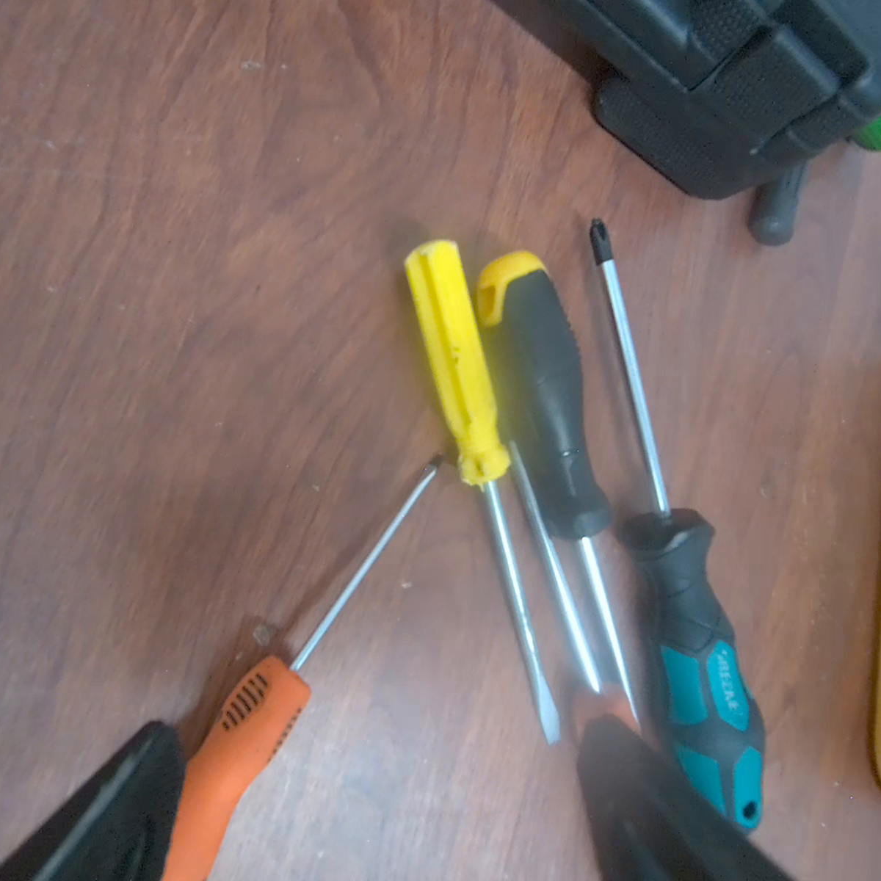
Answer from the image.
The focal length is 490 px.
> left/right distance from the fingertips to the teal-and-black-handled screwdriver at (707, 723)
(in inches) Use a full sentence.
The off-center distance of the teal-and-black-handled screwdriver at (707, 723) from the gripper centerline is 4.3 in right.
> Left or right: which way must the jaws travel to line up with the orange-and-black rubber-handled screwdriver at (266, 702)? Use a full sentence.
Horizontally, the orange-and-black rubber-handled screwdriver at (266, 702) is offset from the gripper to the left.
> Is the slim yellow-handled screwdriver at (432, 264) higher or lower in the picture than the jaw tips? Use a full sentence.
The slim yellow-handled screwdriver at (432, 264) is higher in the picture.
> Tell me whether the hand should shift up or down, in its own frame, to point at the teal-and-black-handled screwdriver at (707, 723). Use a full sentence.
In the gripper's frame, pointing straight at the teal-and-black-handled screwdriver at (707, 723) requires the gripper to move down.
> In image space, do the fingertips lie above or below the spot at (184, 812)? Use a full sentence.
The fingertips appear above the spot at (184, 812) in the image.
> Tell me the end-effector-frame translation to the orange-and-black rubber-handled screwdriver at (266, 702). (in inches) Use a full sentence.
Using the gripper's own axes, the move from the fingertips to the orange-and-black rubber-handled screwdriver at (266, 702) is 1.2 in left, 0.9 in down and 1.0 in forward.
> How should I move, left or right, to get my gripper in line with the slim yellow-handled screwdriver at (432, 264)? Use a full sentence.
Relative to the end effector, the slim yellow-handled screwdriver at (432, 264) falls on the right.
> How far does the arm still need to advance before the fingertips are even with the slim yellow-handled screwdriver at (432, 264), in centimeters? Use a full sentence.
Projected onto the approach axis, the distance from the fingertips to the slim yellow-handled screwdriver at (432, 264) comes to 8.7 cm.
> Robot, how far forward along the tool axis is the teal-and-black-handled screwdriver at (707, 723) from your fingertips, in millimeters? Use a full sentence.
The remaining forward travel before the fingers are even with the teal-and-black-handled screwdriver at (707, 723) is 49 mm.
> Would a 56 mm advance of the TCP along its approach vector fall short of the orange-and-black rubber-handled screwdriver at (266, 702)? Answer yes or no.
No
